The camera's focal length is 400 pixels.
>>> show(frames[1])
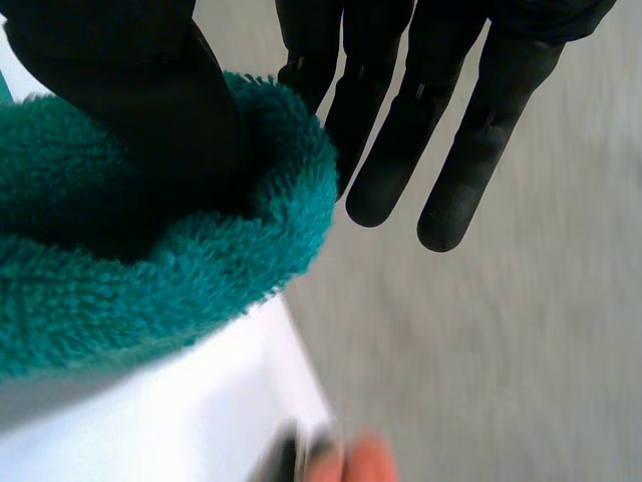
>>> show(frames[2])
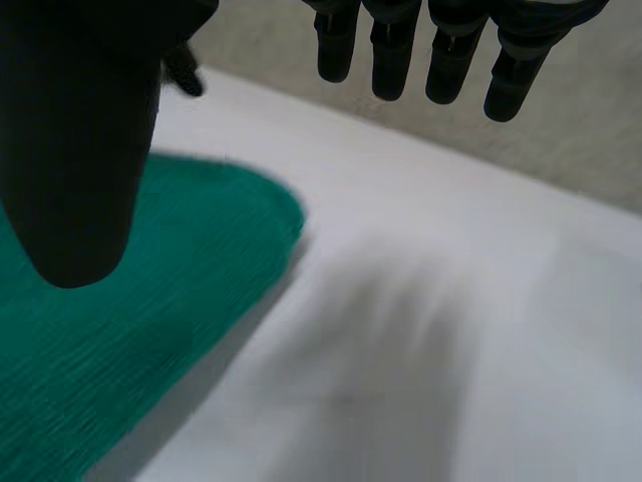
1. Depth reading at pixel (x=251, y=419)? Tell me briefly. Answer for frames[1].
Measured from the camera, pixel (x=251, y=419) is 369 millimeters away.
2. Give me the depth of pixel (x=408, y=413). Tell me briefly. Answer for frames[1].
The z-distance from the camera to pixel (x=408, y=413) is 627 millimeters.
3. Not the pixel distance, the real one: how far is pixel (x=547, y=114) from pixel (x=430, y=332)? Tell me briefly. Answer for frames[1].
The straight-line distance between pixel (x=547, y=114) and pixel (x=430, y=332) is 369 millimeters.
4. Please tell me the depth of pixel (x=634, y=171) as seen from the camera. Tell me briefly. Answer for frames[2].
In camera coordinates, pixel (x=634, y=171) has a depth of 496 millimeters.
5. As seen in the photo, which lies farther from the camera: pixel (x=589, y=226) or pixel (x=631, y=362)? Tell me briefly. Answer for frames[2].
When pixel (x=589, y=226) and pixel (x=631, y=362) are compared by camera distance, the farther is pixel (x=589, y=226).
